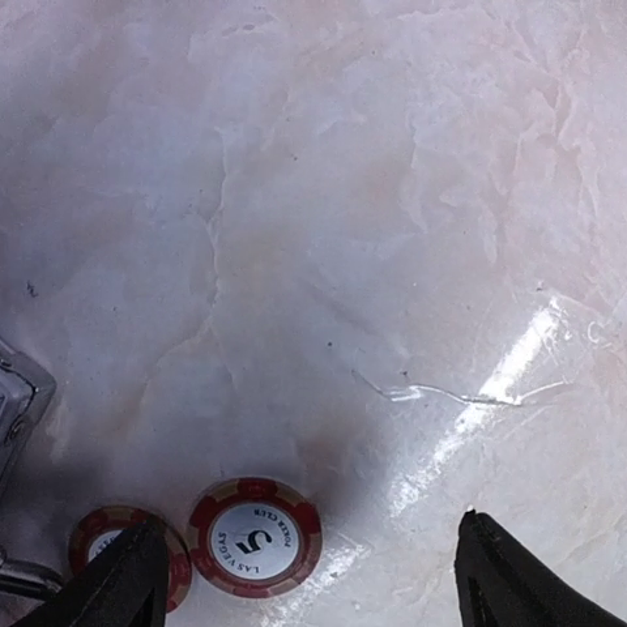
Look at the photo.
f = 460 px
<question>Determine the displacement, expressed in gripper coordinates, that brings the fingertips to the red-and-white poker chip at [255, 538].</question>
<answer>0.6 inches left; 1.0 inches down; 0.8 inches forward</answer>
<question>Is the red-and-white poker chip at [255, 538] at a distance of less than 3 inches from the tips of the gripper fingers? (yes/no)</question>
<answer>Yes</answer>
